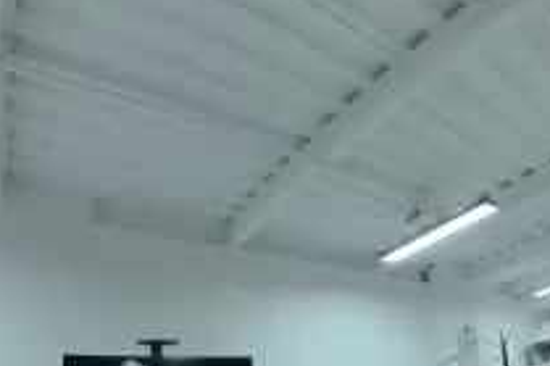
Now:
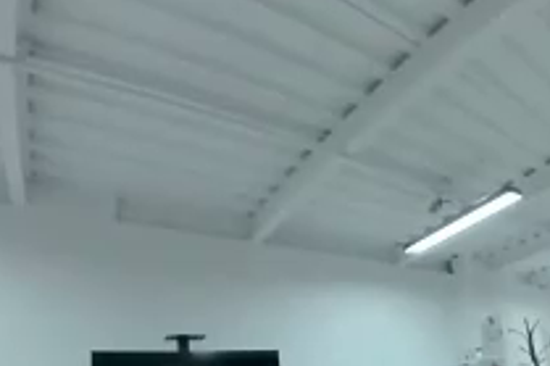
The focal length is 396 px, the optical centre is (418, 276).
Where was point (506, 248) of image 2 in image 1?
[482, 259]
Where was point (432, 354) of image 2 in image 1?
[407, 362]
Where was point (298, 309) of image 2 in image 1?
[273, 315]
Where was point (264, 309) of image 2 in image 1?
[238, 315]
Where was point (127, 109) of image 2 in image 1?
[106, 110]
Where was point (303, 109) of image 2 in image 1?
[283, 116]
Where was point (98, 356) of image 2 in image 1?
[70, 360]
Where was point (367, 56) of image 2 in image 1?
[347, 66]
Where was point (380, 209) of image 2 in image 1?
[357, 217]
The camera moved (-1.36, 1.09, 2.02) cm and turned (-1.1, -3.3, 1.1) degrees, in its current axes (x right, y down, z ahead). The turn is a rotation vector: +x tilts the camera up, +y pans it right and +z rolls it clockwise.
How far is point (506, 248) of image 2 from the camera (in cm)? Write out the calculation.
Same point in image 1: (482, 259)
Lens distortion: small
Corrected for the turn = (482, 259) rotated by (1.1, 3.3, -1.1) degrees = (505, 250)
Parallax in y = 250 − 248 = 2 px, too small to triangulate
Depth by eye ≈ 466.8 cm
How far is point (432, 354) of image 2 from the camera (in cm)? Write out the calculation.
Same point in image 1: (407, 362)
Lens distortion: small
Corrected for the turn = (407, 362) rotated by (1.1, 3.3, -1.1) degrees = (431, 354)
Parallax in x = 431 − 432 = -1 px, too small to triangulate
Depth by eye ≈ 404.1 cm
